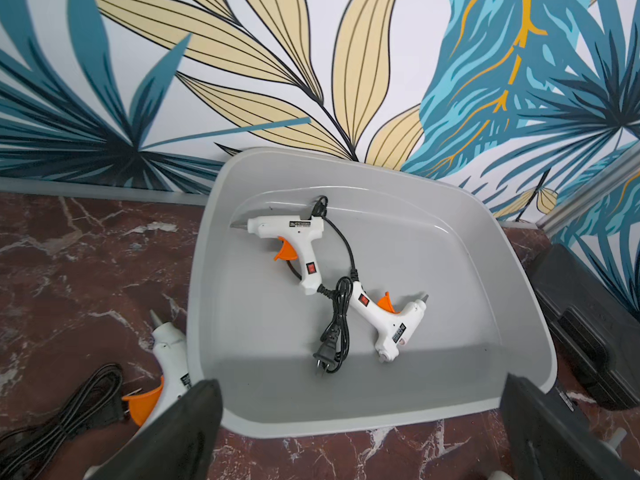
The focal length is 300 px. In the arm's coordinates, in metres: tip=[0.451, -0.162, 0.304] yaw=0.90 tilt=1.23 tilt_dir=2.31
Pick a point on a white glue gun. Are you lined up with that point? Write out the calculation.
White glue gun: pixel (295, 229)
Where the gripper would land if lowered vertically: (242, 464)
Error right in the image ~ 0.003 m
Error up in the image ~ 0.240 m
Image right, in the arm's axes = (cos(yaw), sin(yaw)) = (cos(0.90), sin(0.90)) = (0.622, 0.783)
Image up, in the arm's axes = (-sin(yaw), cos(yaw)) = (-0.783, 0.622)
Move = error right * image right + error up * image up = 0.003 * (0.622, 0.783) + 0.240 * (-0.783, 0.622) = (-0.186, 0.152) m
New position = tip + move = (0.451, -0.162) + (-0.186, 0.152) = (0.265, -0.010) m
Distance to move = sqrt((-0.186)**2 + 0.152**2) = 0.240 m
Lined up (within 0.02 m)? 0.240 >= 0.02, so no
